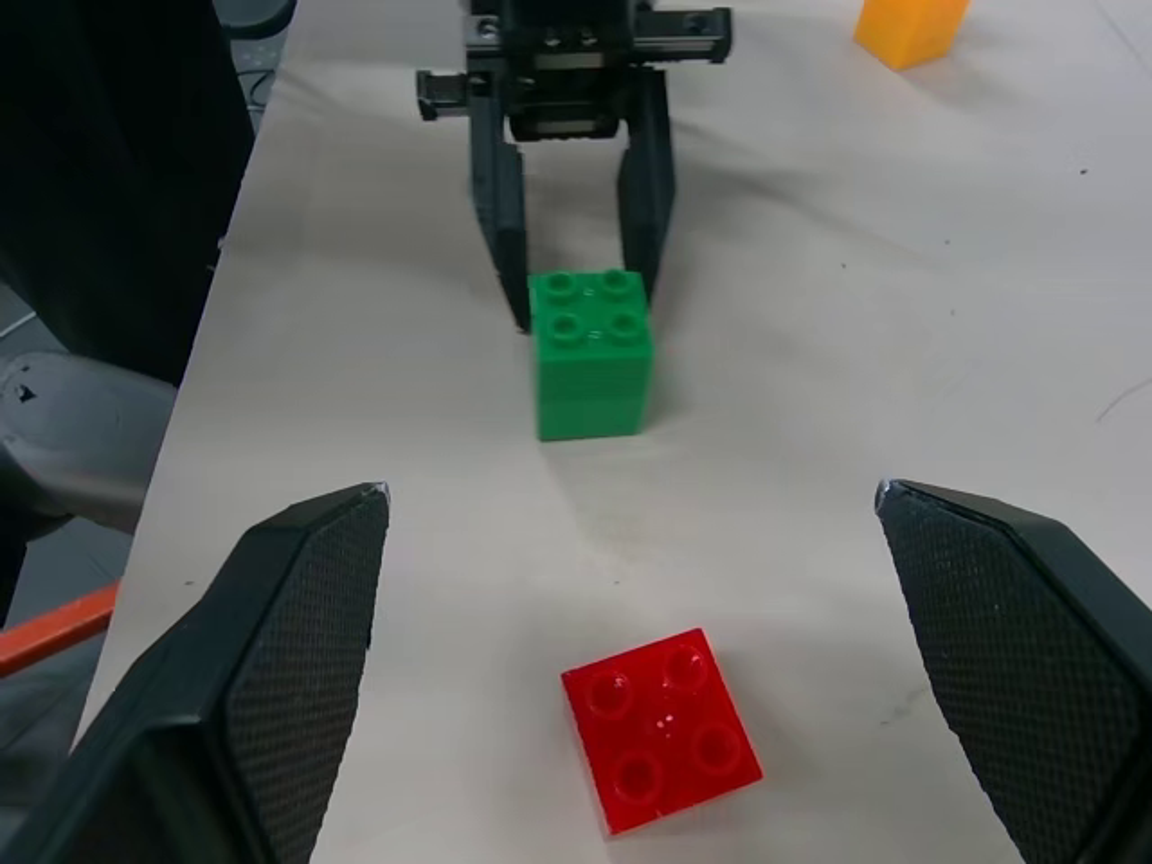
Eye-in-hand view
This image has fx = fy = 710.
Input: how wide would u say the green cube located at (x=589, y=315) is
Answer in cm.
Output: 2.9 cm
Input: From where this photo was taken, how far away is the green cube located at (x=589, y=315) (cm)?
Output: 18.3 cm
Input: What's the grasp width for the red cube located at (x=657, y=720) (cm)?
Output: 3.2 cm
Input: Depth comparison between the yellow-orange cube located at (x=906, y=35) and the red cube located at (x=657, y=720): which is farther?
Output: the yellow-orange cube
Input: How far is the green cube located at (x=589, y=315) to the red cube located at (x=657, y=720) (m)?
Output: 0.098 m
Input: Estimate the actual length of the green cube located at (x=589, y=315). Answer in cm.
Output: 4.4 cm
